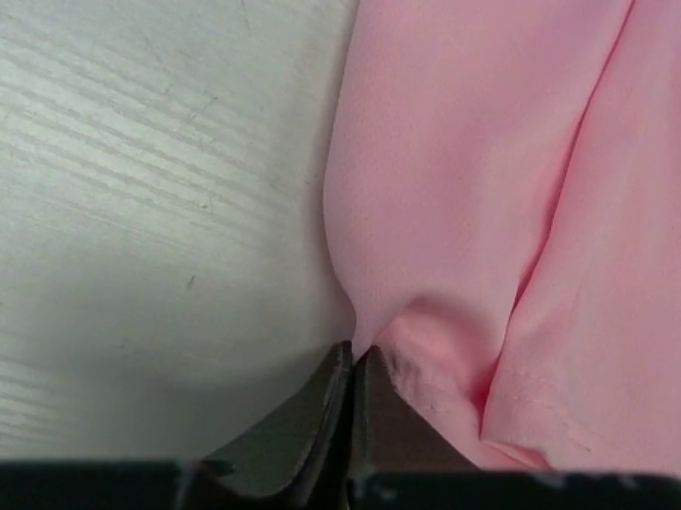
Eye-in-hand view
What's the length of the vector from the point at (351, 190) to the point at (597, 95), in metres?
0.088 metres
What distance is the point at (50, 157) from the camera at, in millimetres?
127 millimetres
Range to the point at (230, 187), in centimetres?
14.0 centimetres
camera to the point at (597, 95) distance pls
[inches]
7.0 inches
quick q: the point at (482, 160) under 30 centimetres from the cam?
yes
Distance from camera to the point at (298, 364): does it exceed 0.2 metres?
no
